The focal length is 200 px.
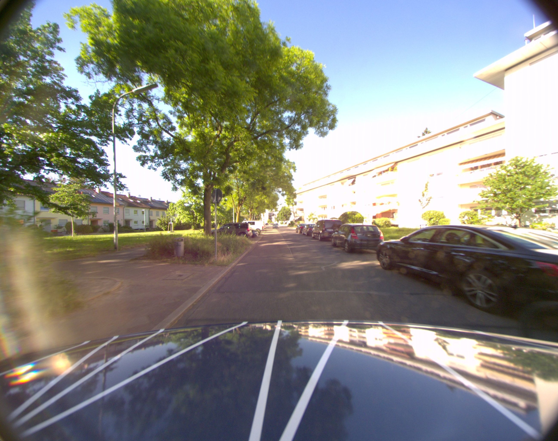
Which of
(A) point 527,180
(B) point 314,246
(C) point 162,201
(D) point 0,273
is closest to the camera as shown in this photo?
(D) point 0,273

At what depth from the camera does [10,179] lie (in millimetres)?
11846

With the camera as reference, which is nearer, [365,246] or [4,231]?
[4,231]

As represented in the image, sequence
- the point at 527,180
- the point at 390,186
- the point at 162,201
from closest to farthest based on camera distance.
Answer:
the point at 527,180 → the point at 390,186 → the point at 162,201

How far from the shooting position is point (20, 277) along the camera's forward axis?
3242mm

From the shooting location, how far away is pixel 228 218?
60933mm

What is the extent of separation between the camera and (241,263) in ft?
28.0

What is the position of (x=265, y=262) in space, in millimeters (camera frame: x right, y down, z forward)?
(-641, 1721, 8465)

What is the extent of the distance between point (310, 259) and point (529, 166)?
25.2 meters

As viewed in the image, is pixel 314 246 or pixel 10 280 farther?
pixel 314 246

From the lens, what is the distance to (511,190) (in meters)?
18.0

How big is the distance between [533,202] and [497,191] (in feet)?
8.74

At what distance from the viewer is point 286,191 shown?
1012 inches

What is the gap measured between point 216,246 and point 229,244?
0.97 meters

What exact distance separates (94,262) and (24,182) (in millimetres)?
13764

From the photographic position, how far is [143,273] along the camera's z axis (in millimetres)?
6472

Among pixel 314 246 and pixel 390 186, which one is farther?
pixel 390 186

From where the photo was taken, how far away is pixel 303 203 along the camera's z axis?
6874 cm

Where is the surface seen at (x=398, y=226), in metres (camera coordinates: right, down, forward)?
(20.81, 0.73, 34.51)

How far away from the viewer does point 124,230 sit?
40.2m

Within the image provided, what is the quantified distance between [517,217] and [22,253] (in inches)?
1242

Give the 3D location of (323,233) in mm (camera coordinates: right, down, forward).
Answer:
(3465, 888, 15539)

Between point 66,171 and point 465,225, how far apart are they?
35.3m
